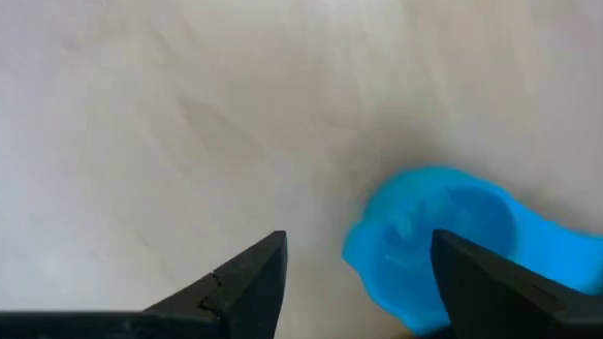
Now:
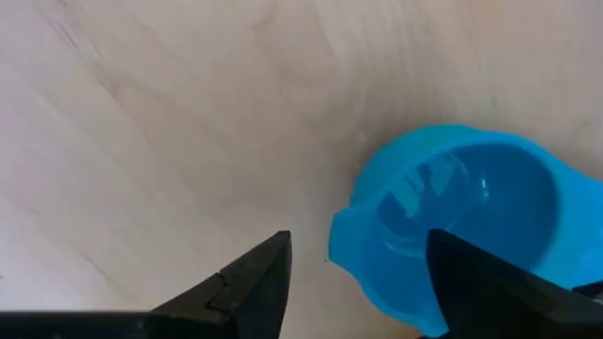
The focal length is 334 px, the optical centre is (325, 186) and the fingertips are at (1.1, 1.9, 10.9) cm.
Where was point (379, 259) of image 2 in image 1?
[383, 265]
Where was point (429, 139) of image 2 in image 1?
[431, 176]
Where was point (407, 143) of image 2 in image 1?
[414, 177]
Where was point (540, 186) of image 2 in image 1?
[504, 222]
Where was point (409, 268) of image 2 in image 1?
[402, 276]
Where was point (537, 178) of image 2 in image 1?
[502, 215]
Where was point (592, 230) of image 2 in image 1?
[539, 258]
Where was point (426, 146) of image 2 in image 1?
[428, 182]
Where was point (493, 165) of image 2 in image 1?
[472, 203]
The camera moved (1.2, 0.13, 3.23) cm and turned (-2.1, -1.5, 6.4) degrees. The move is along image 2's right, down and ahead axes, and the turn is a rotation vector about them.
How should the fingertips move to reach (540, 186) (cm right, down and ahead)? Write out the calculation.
Same point in image 1: (504, 222)
Lens distortion: small
With the camera's turn undone = (504, 222) rotated by (2.1, 1.5, -6.4) degrees = (517, 189)
Shift in x = 517 − 540 = -23 px
Pixels from centre = 517 − 325 = 192 px
Depth = (focal length × move right − pixels from centre × move ahead) ÷ shift = (334 × 1.2 − 192 × 3.23) ÷ (-23) = (400.8 − 620.16) ÷ (-23) = -219.36 ÷ (-23) = 9.5 cm
Right of the camera = (x − centre x) × depth ÷ focal length = (540 − 325) × 9.5 ÷ 334 = 6.1 cm
Down from the camera = (y − centre y) × depth ÷ focal length = (186 − 186) × 9.5 ÷ 334 = 0.0 cm
Offset = (right, down, depth) − fingertips = (6.1, 0.0, 9.5) − (1.1, 1.9, 10.9) = (5.0, -1.9, -1.4) cm
If I closed now, would that point be between the fingertips? no
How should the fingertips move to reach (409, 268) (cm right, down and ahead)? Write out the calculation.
Same point in image 1: (402, 276)
Lens distortion: small
With the camera's turn undone = (402, 276) rotated by (2.1, 1.5, -6.4) degrees = (419, 254)
Shift in y = 254 − 268 = -14 px
Pixels from centre = 254 − 186 = 68 px
Depth = (focal length × move down − pixels from centre × move ahead) ÷ shift = (334 × 0.13 − 68 × 3.23) ÷ (-14) = (43.42 − 219.64) ÷ (-14) = -176.22 ÷ (-14) = 12.6 cm
Right of the camera = (x − centre x) × depth ÷ focal length = (409 − 325) × 12.6 ÷ 334 = 3.2 cm
Down from the camera = (y − centre y) × depth ÷ focal length = (268 − 186) × 12.6 ÷ 334 = 3.1 cm
Offset = (right, down, depth) − fingertips = (3.2, 3.1, 12.6) − (1.1, 1.9, 10.9) = (2.1, 1.2, 1.7) cm
If I closed now, would that point be between the fingertips? maybe
